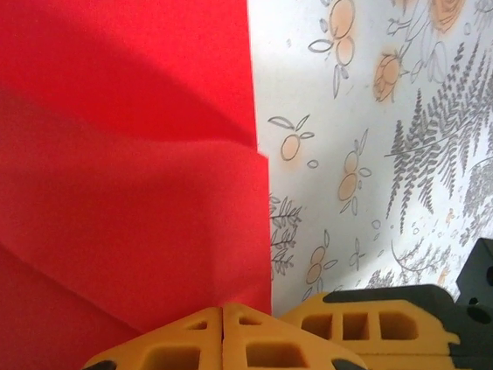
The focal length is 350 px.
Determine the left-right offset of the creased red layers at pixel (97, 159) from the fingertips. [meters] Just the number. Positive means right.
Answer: -0.024
